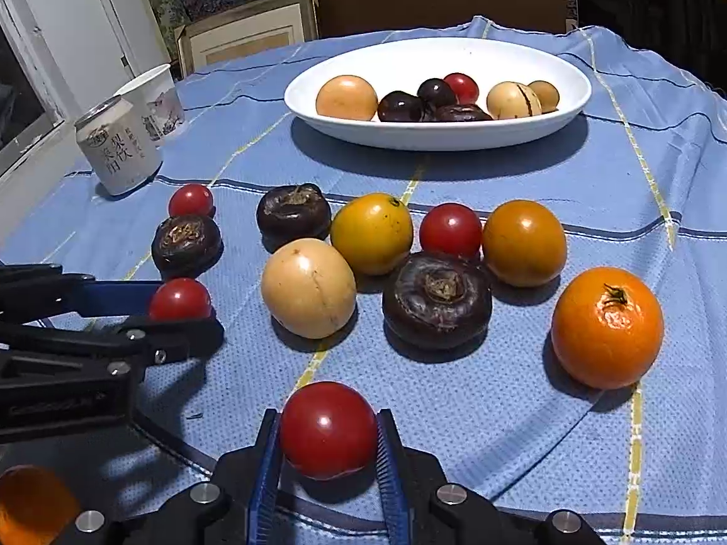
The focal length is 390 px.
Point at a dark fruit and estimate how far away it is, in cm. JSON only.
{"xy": [437, 301], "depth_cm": 14.0}
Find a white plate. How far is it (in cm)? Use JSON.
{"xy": [394, 66], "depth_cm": 33.9}
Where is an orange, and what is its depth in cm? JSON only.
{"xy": [608, 318], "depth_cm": 10.1}
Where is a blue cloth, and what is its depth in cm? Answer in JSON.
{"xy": [538, 432], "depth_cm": 11.7}
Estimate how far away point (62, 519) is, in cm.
11.4
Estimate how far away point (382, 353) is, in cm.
15.8
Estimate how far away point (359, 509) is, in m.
0.12
